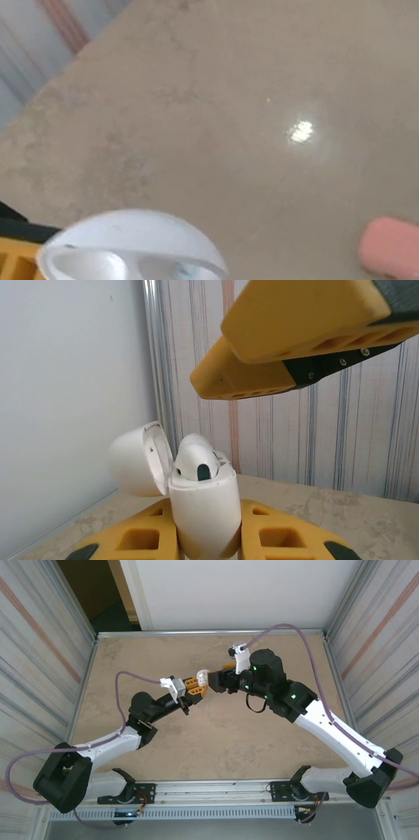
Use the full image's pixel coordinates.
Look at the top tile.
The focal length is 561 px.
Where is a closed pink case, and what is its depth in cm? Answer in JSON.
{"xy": [402, 251], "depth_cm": 41.5}
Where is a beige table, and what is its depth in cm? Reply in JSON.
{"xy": [330, 46], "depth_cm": 60.3}
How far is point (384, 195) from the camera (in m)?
0.47
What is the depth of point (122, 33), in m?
0.75
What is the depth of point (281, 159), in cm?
53.1
